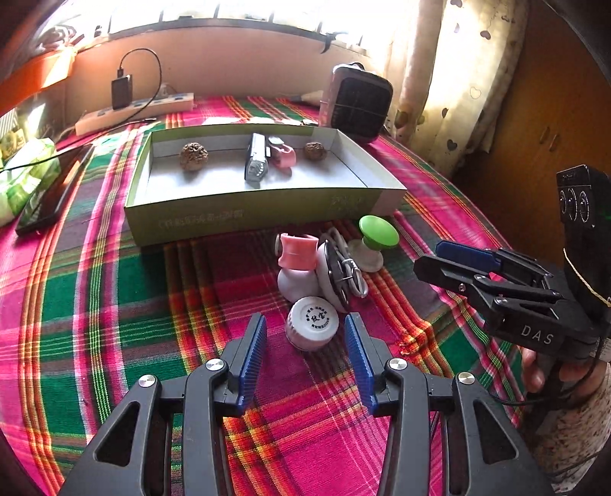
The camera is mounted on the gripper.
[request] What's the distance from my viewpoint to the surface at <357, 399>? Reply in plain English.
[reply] As far as I can tell, the surface at <357, 399> is 4.4in from the camera.
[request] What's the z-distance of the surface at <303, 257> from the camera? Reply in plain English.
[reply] The range from the camera to the surface at <303, 257> is 5.0in.
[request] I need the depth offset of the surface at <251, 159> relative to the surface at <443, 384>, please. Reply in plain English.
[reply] Relative to the surface at <443, 384>, the surface at <251, 159> is further back by 5.1in.
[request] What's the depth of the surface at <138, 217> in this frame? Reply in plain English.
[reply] The estimated depth of the surface at <138, 217> from the camera is 4.7in.
